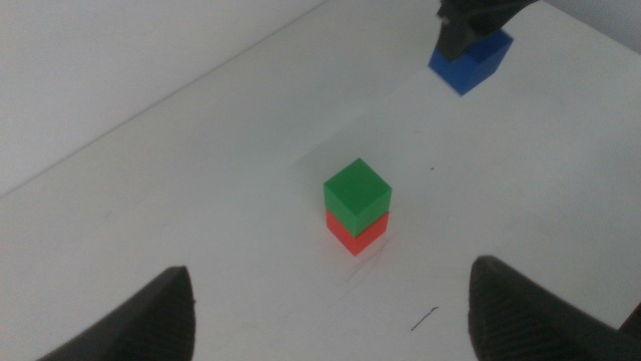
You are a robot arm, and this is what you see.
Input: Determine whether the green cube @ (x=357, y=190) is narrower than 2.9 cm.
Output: No
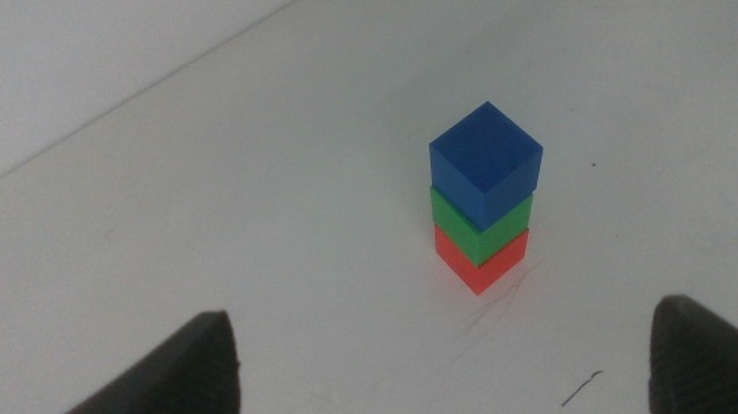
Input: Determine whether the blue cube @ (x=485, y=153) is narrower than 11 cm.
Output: Yes
